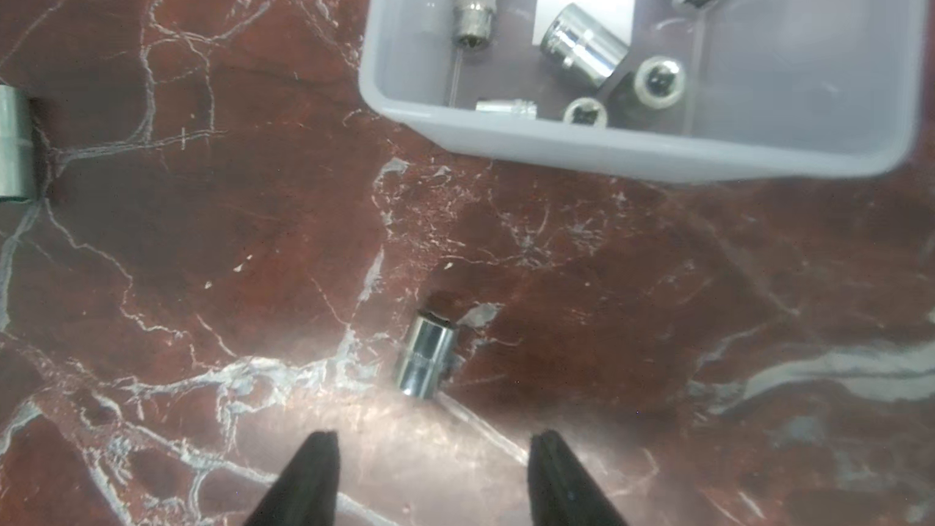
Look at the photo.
> Which side border of the image, right or left, has more space between it and the matte socket at column 5, row 152?
right
> Loading items starting from the right side of the image, is the chrome socket at column 426, row 356 loaded after or before the matte socket at column 5, row 152?
before
